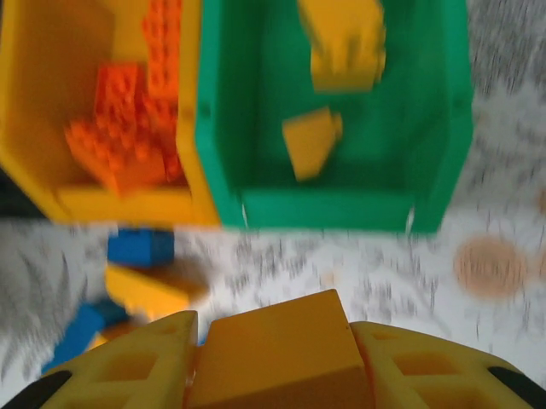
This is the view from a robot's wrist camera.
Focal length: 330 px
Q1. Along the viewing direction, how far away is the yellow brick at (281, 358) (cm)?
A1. 7.0 cm

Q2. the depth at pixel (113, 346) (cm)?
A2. 7.3 cm

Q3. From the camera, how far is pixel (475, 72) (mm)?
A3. 209 mm

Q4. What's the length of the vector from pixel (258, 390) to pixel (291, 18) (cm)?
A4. 23.7 cm

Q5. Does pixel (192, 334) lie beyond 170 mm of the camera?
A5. No

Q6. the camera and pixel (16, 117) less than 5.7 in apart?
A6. No

